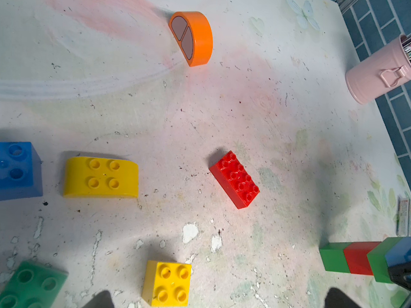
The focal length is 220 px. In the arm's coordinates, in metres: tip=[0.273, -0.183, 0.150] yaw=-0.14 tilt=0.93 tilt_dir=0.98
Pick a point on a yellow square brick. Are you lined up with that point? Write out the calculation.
Yellow square brick: pixel (168, 283)
Spot straight below the gripper: (156, 273)
Offset right in the image ~ 0.010 m
Offset up in the image ~ -0.009 m
Image right, in the arm's axes = (cos(yaw), sin(yaw)) = (cos(-0.14), sin(-0.14)) = (0.990, -0.140)
Image up, in the arm's axes = (-sin(yaw), cos(yaw)) = (0.140, 0.990)
Move = offset right * image right + offset up * image up = 0.010 * (0.990, -0.140) + (-0.009) * (0.140, 0.990) = (0.009, -0.010) m
Target = tip + move = (0.273, -0.183) + (0.009, -0.010) = (0.282, -0.193) m
Distance to move = sqrt(0.009**2 + (-0.010)**2) = 0.013 m
Lined up (within 0.02 m)? 0.013 < 0.02, so yes
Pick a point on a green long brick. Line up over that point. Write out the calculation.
Green long brick: pixel (18, 304)
Spot straight below the gripper: (156, 273)
Offset right in the image ~ -0.088 m
Offset up in the image ~ -0.016 m
Image right, in the arm's axes = (cos(yaw), sin(yaw)) = (cos(-0.14), sin(-0.14)) = (0.990, -0.140)
Image up, in the arm's axes = (-sin(yaw), cos(yaw)) = (0.140, 0.990)
Move = offset right * image right + offset up * image up = -0.088 * (0.990, -0.140) + (-0.016) * (0.140, 0.990) = (-0.089, -0.004) m
Target = tip + move = (0.273, -0.183) + (-0.089, -0.004) = (0.184, -0.187) m
Distance to move = sqrt((-0.089)**2 + (-0.004)**2) = 0.089 m
Already lined up (within 0.02 m)? 0.089 >= 0.02, so no
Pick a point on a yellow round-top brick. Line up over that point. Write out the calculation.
Yellow round-top brick: pixel (101, 177)
Spot straight below the gripper: (156, 273)
Offset right in the image ~ -0.052 m
Offset up in the image ~ 0.074 m
Image right, in the arm's axes = (cos(yaw), sin(yaw)) = (cos(-0.14), sin(-0.14)) = (0.990, -0.140)
Image up, in the arm's axes = (-sin(yaw), cos(yaw)) = (0.140, 0.990)
Move = offset right * image right + offset up * image up = -0.052 * (0.990, -0.140) + 0.074 * (0.140, 0.990) = (-0.041, 0.081) m
Target = tip + move = (0.273, -0.183) + (-0.041, 0.081) = (0.232, -0.102) m
Distance to move = sqrt((-0.041)**2 + 0.081**2) = 0.091 m
Already lined up (within 0.02 m)? 0.091 >= 0.02, so no
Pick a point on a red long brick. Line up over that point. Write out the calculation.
Red long brick: pixel (234, 181)
Spot straight below the gripper: (156, 273)
Offset right in the image ~ 0.090 m
Offset up in the image ~ 0.090 m
Image right, in the arm's axes = (cos(yaw), sin(yaw)) = (cos(-0.14), sin(-0.14)) = (0.990, -0.140)
Image up, in the arm's axes = (-sin(yaw), cos(yaw)) = (0.140, 0.990)
Move = offset right * image right + offset up * image up = 0.090 * (0.990, -0.140) + 0.090 * (0.140, 0.990) = (0.102, 0.076) m
Target = tip + move = (0.273, -0.183) + (0.102, 0.076) = (0.375, -0.107) m
Distance to move = sqrt(0.102**2 + 0.076**2) = 0.127 m
Already lined up (within 0.02 m)? 0.127 >= 0.02, so no
